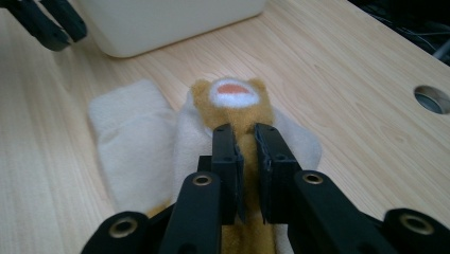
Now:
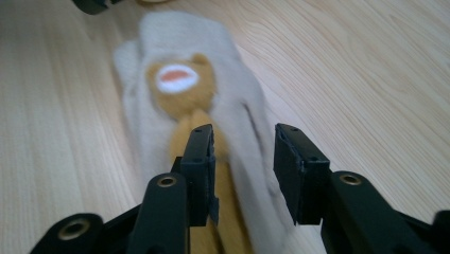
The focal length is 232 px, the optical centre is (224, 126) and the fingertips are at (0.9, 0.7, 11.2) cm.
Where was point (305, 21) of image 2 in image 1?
[249, 71]
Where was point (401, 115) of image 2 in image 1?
[323, 145]
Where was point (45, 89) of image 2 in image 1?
[24, 138]
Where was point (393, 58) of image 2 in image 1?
[317, 99]
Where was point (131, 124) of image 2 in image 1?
[104, 165]
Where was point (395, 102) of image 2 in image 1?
[318, 134]
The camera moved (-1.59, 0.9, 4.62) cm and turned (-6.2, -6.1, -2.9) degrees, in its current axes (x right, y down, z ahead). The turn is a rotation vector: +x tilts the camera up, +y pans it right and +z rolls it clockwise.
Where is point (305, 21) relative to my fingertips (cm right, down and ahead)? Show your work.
Same point in image 1: (249, 71)
Lens distortion: small
Without the rotation = (249, 71) rotated by (6.2, 6.1, 2.9) degrees = (279, 44)
Disparity in x = 279 − 305 = -26 px
Pixels from centre = 279 − 224 = 55 px
Depth = (focal length × move right − pixels from centre × move ahead) / disparity = (232 × (-1.59) − 55 × 4.62) / (-26) = (-368.88 − 254.1) / (-26) = -622.98 / (-26) = 24.0 cm
Right of the camera = (x − centre x) × depth / focal length = (305 − 224) × 24.0 / 232 = 8.4 cm
Down from the camera = (y − centre y) × depth / focal length = (21 − 126) × 24.0 / 232 = -10.9 cm
Offset = (right, down, depth) − fingertips = (8.4, -10.9, 24.0) − (0.9, 0.7, 11.2) = (7.5, -11.6, 12.8) cm
If I closed now, would that point be between the fingertips? no
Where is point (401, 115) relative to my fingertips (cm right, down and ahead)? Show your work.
Same point in image 1: (323, 145)
Lens distortion: small
Without the rotation = (323, 145) rotated by (6.2, 6.1, 2.9) degrees = (353, 126)
Disparity in x = 353 − 401 = -48 px
Pixels from centre = 353 − 224 = 129 px
Depth = (focal length × move right − pixels from centre × move ahead) / disparity = (232 × (-1.59) − 129 × 4.62) / (-48) = (-368.88 − 595.98) / (-48) = -964.86 / (-48) = 20.1 cm
Right of the camera ≈ 15.6 cm
Down from the camera ≈ -1.0 cm
Offset = (right, down, depth) − fingertips = (15.6, -1.0, 20.1) − (0.9, 0.7, 11.2) = (14.7, -1.7, 8.9) cm
If I closed now, would that point be between the fingertips? no
